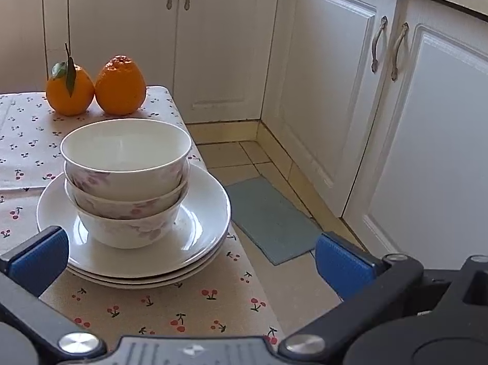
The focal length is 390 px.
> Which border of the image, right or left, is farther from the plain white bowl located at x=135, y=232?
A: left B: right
B: right
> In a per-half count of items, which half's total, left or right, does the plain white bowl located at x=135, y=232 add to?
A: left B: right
A: left
